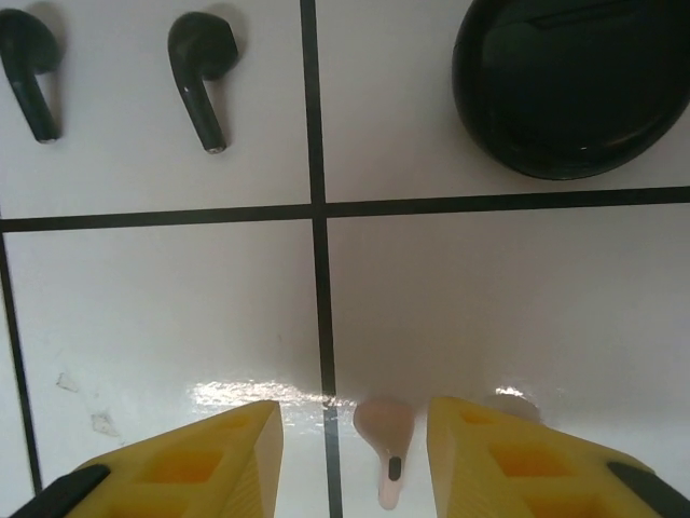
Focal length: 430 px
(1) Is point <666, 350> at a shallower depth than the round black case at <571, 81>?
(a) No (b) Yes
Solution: a
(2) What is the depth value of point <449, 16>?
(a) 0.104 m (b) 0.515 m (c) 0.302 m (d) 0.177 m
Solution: a
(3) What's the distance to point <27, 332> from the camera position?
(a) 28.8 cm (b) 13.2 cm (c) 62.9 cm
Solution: b
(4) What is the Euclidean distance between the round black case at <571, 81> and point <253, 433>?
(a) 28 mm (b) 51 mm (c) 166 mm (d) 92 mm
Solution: d
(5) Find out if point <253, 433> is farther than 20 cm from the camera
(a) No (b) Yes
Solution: a
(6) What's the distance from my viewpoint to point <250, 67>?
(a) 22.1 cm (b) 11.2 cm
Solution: b
